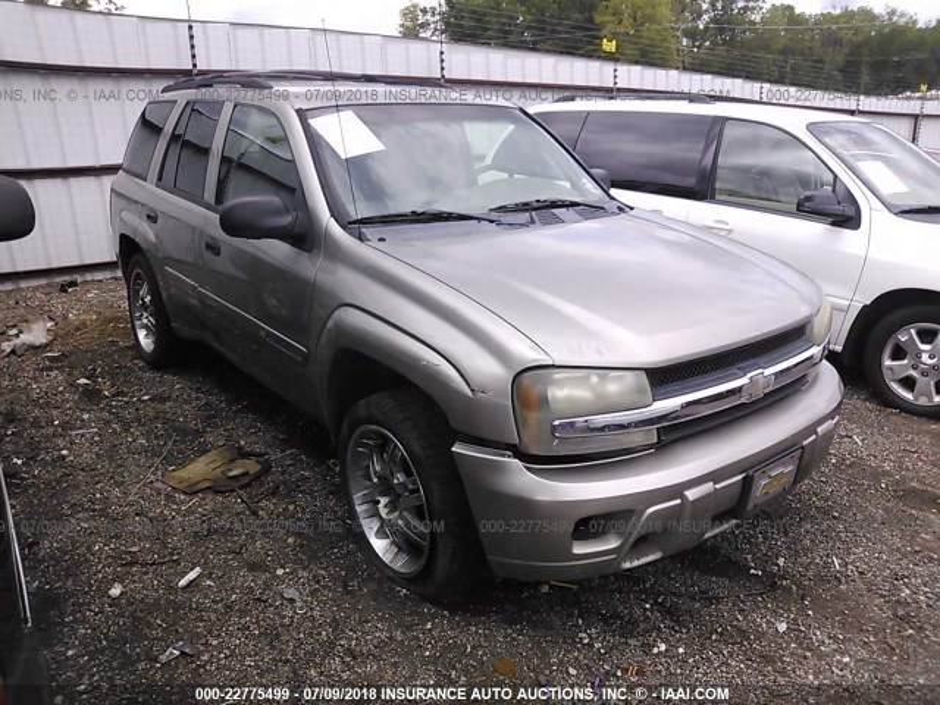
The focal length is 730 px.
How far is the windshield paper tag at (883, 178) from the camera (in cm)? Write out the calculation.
Edges: (857, 163), (909, 191)
True size: about 38.5 cm
Size in pixels = sqrt((909 - 857)^2 + (191 - 163)^2) = 59 px
Distance from the camera = focal length * true size / size in pixels = 730 * 38.5 / 59 = 476.4 cm
